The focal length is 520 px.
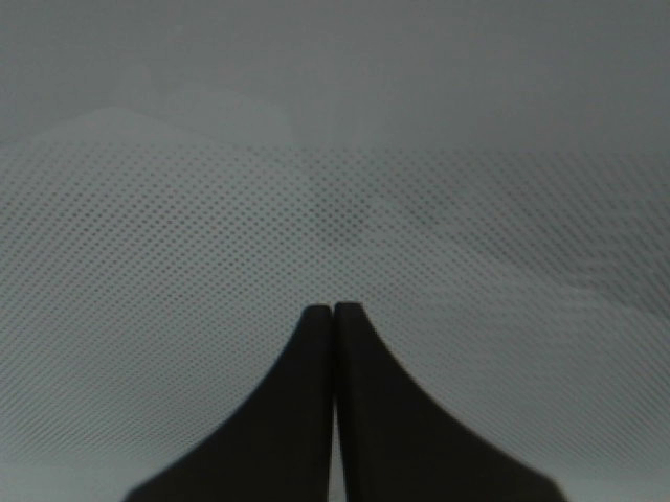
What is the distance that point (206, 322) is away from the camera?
22.8 cm

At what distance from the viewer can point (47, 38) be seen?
6.98 inches

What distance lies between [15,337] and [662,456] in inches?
11.82

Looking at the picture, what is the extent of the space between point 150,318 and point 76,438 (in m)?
0.079

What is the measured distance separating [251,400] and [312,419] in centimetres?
1.2

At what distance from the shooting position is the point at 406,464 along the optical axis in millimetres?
62

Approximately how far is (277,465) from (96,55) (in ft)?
0.543

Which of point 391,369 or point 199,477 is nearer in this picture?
point 199,477

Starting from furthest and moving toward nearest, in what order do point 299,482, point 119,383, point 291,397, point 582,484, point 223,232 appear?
point 582,484, point 119,383, point 223,232, point 291,397, point 299,482

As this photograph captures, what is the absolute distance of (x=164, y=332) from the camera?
230 mm

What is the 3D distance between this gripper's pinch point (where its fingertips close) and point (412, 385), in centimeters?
4.0

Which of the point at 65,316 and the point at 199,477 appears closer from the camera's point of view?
the point at 199,477

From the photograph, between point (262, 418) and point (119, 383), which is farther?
point (119, 383)

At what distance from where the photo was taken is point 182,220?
0.207 meters

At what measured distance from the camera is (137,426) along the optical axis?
252 mm

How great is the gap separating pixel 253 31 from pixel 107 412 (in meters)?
0.187

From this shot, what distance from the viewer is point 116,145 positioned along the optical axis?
0.632ft

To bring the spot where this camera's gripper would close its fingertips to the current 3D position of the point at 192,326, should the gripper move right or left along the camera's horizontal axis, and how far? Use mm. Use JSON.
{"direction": "left", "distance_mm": 62}

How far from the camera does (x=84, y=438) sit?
252 mm

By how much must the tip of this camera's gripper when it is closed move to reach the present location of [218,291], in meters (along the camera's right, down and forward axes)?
(-0.049, -0.005, 0.101)

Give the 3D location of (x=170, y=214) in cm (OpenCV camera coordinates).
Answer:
(-6.5, -0.5, 20.5)

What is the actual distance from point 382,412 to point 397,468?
1.5cm

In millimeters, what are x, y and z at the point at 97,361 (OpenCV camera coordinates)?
(-105, 60, 233)

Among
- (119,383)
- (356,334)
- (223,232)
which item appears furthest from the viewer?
(119,383)

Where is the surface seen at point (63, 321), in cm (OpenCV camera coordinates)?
(-11.3, 3.9, 21.9)

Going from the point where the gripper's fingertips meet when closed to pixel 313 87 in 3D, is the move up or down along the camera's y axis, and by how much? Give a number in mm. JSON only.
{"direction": "up", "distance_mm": 83}

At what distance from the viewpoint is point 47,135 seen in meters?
0.189
